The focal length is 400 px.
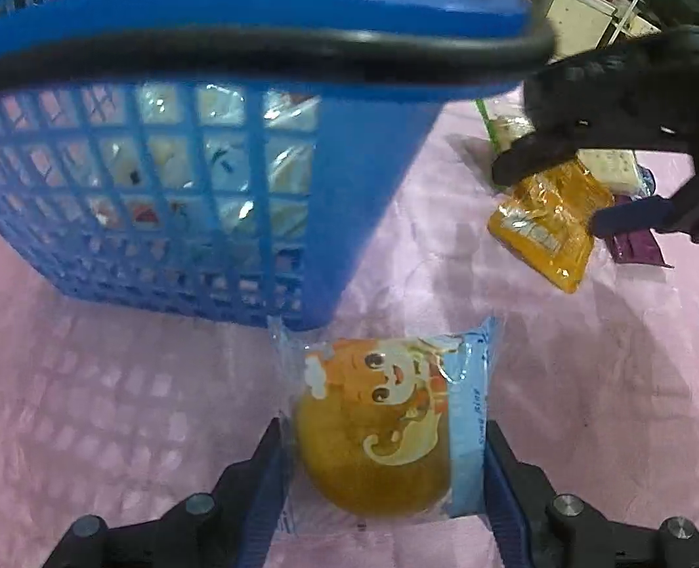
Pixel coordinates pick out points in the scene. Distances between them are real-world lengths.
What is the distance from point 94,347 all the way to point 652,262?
1.004 ft

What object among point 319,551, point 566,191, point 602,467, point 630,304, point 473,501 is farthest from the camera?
point 566,191

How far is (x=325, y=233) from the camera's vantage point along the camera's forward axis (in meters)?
0.095

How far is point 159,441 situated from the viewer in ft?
0.396

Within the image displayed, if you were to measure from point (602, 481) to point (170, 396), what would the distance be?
0.178m

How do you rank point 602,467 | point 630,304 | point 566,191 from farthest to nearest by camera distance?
point 566,191 → point 630,304 → point 602,467

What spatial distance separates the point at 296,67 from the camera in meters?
0.039

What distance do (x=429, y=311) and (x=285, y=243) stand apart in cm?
8.4

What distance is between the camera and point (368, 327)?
0.512 ft

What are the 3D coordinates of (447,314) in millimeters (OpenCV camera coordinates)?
(41, 13, 164)

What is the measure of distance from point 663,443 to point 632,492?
0.036 meters

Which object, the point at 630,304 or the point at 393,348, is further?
the point at 630,304

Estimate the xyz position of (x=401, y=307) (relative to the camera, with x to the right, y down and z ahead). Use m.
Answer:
(0.021, 0.010, 0.163)

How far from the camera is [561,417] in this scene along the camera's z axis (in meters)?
0.145

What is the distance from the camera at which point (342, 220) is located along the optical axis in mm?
91

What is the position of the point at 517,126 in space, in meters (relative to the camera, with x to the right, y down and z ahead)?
(0.099, -0.098, 0.215)

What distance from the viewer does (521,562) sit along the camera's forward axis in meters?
0.054

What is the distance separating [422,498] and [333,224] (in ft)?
0.227

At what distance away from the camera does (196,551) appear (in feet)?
0.181

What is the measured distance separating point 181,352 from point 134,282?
0.032 meters

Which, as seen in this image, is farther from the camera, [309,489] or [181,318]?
[181,318]

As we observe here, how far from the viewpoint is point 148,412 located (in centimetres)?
12.5

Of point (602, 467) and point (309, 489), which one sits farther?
point (602, 467)
